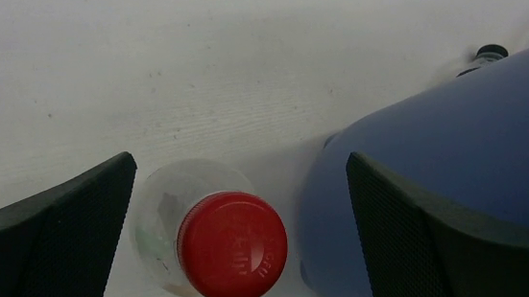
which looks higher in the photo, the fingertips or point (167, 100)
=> Point (167, 100)
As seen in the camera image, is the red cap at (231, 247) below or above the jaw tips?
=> Below
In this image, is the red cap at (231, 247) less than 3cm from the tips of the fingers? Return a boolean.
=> False
